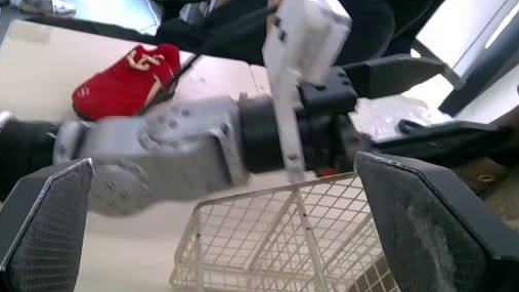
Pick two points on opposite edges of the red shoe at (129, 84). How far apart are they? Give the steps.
True size ≈ 6.8 cm
Edge pixels: (115, 63), (144, 106)
Apparent size = √((144 − 115)² + (106 − 63)²) = 52 px
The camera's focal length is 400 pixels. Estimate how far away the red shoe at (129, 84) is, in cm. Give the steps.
Distance from the camera = focal length × true size ÷ apparent size = 400 × 6.8 ÷ 52 = 52.3 cm
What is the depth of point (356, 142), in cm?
21.0
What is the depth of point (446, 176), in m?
0.075
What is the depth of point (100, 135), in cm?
24.8
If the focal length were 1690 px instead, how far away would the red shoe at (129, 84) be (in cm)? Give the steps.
Distance from the camera = focal length × true size ÷ apparent size = 1690 × 6.8 ÷ 52 = 221.0 cm
